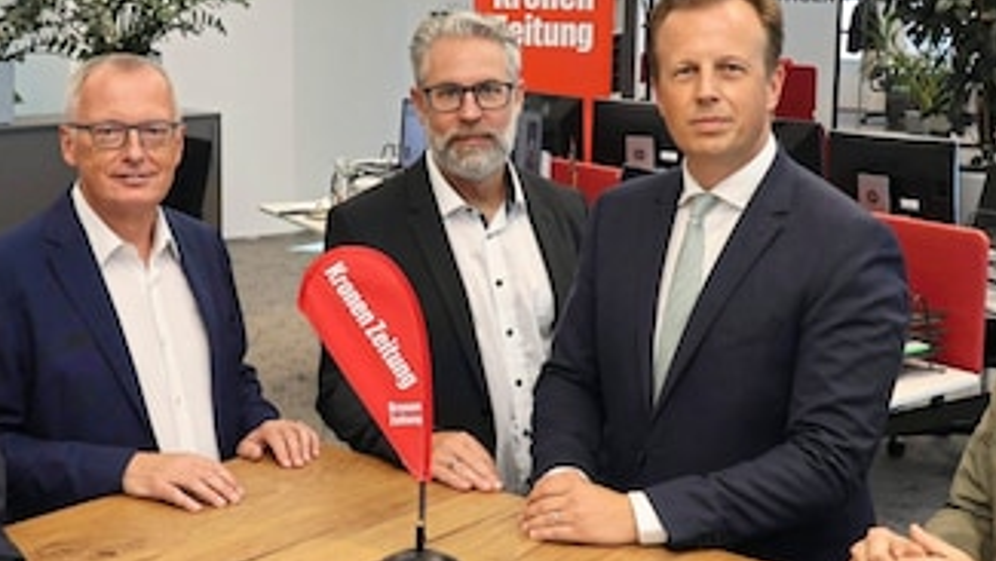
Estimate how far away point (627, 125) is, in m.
6.365
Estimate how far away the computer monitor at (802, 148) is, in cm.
550.4
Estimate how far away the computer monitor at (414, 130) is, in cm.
693.6
